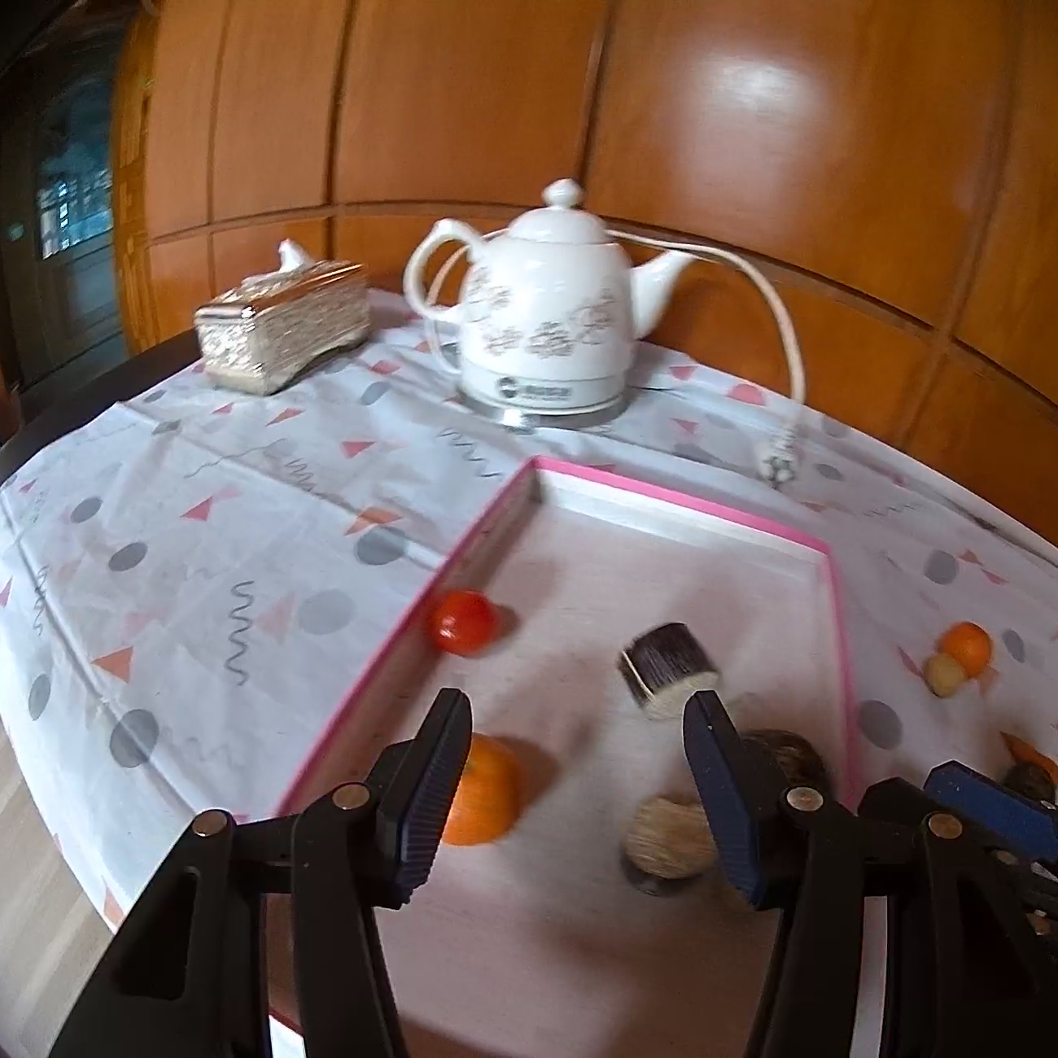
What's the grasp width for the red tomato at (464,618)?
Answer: About 0.029 m.
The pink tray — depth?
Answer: About 0.131 m.
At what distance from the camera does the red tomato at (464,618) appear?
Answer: About 0.207 m.
